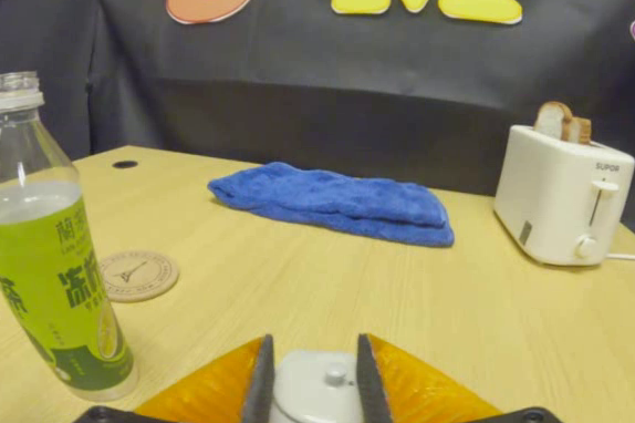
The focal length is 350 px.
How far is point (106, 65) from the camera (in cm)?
78.7
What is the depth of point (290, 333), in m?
0.252
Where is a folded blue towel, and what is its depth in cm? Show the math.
Location: (335, 202)
Endpoints: (208, 182), (448, 219)
Apparent size = √((448 − 208)² + (219 − 182)²) = 243 px
Actual size ≈ 35.2 cm
Distance from the camera = focal length × actual size ÷ apparent size = 350 × 35.2 ÷ 243 = 50.7 cm
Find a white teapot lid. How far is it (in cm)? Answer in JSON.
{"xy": [319, 389], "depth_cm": 11.5}
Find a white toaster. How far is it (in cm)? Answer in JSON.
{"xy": [564, 193], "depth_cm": 33.5}
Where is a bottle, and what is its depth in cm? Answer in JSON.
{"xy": [48, 254], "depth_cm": 11.7}
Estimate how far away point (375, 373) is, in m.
0.107
